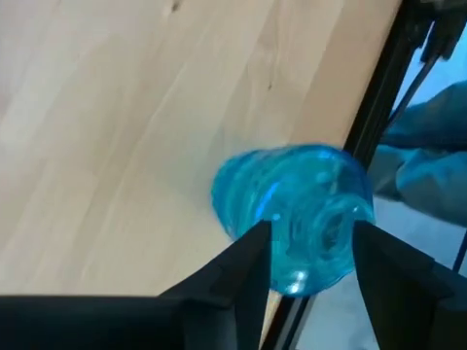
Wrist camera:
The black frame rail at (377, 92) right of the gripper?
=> yes
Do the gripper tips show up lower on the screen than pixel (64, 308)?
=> no
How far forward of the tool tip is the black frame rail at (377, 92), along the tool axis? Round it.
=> approximately 6 in
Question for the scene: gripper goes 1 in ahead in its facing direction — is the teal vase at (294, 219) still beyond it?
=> no
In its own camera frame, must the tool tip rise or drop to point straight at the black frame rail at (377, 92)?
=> up
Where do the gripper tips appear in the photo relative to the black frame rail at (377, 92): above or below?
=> below
